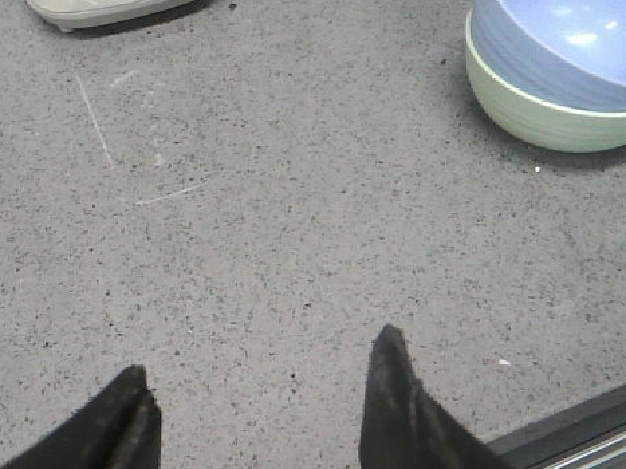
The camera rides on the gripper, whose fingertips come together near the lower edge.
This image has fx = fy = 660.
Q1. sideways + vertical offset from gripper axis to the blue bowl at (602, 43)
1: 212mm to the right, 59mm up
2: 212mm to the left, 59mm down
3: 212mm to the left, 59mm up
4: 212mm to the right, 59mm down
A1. 1: 212mm to the right, 59mm up

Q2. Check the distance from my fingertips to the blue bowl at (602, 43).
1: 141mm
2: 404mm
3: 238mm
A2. 2: 404mm

